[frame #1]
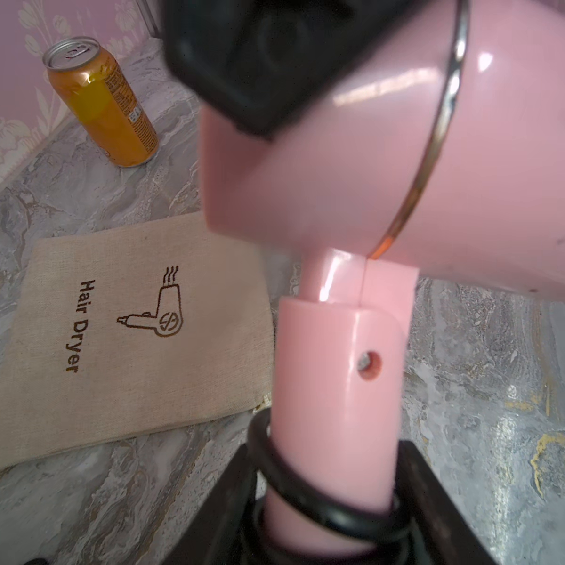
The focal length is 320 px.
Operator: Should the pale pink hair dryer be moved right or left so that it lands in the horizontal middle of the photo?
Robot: left
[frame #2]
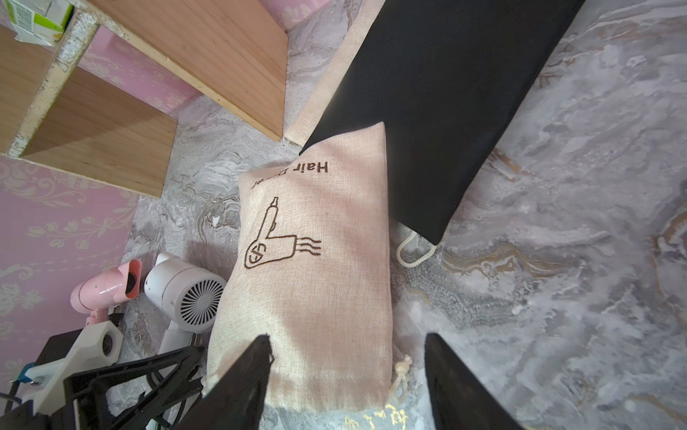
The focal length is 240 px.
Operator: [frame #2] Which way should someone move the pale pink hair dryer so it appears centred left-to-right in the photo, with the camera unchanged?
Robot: right
